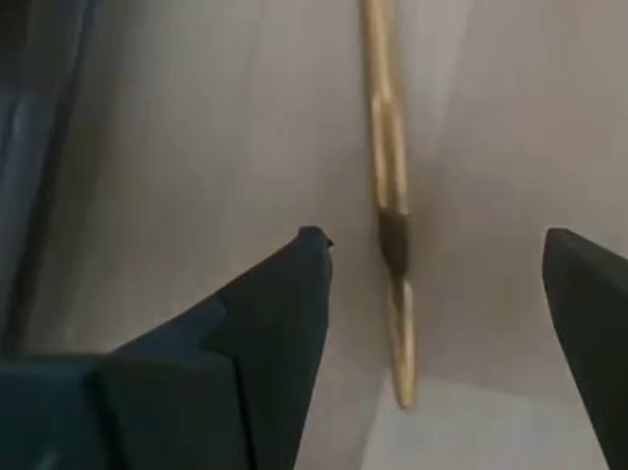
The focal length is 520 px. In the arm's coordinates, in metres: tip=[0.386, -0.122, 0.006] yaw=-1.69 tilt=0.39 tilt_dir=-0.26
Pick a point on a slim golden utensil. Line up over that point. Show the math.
Slim golden utensil: at (384, 150)
Where the gripper would land: (429, 261)
Error right in the picture ≈ -0.011 m
Error up in the picture ≈ 0.026 m
Picture right, in the arm's axes = (cos(yaw), sin(yaw)) = (cos(-1.69), sin(-1.69)) = (-0.119, -0.993)
Picture up, in the arm's axes = (-sin(yaw), cos(yaw)) = (0.993, -0.119)
Move = error right * picture right + error up * picture up = -0.011 * (-0.119, -0.993) + 0.026 * (0.993, -0.119) = (0.027, 0.008) m
Goal = tip + move = (0.386, -0.122) + (0.027, 0.008) = (0.413, -0.114) m
Distance to move = sqrt(0.027^2 + 0.008^2) = 0.028 m
Lined up already (within 0.02 m)? 0.028 >= 0.02, so no
